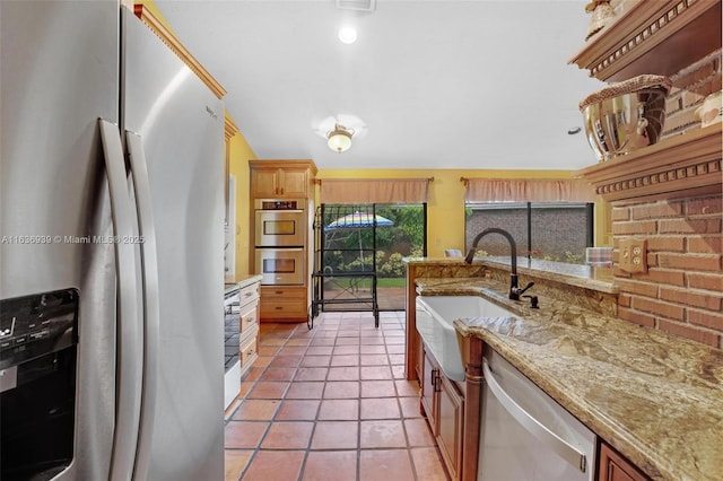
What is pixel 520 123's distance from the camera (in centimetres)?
402

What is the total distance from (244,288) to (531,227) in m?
5.05

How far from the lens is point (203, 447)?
0.93 metres

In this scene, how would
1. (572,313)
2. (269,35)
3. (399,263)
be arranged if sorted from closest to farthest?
(572,313)
(269,35)
(399,263)

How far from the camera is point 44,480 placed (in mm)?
480

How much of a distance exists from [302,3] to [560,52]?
8.18ft

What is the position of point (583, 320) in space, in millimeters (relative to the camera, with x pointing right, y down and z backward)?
(890, 319, -1181)

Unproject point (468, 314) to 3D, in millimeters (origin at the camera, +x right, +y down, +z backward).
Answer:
(733, 508, -2021)

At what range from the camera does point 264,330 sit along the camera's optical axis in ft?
13.2

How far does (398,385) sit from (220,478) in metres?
1.70

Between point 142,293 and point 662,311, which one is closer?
point 142,293

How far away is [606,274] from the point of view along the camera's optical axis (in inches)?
59.4

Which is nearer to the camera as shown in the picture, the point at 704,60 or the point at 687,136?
the point at 687,136

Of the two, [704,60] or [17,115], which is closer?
[17,115]

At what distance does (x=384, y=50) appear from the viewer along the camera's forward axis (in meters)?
2.82

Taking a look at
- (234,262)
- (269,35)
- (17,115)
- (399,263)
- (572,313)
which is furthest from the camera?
(399,263)

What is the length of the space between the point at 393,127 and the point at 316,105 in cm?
111

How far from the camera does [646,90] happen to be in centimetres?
91

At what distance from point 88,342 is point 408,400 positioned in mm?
2199

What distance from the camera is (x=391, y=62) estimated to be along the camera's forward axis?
2975 millimetres

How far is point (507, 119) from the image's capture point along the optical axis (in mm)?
3920

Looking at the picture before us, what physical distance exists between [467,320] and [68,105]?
1.29 m

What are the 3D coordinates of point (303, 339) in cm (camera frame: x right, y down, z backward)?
(-73, 123, -367)
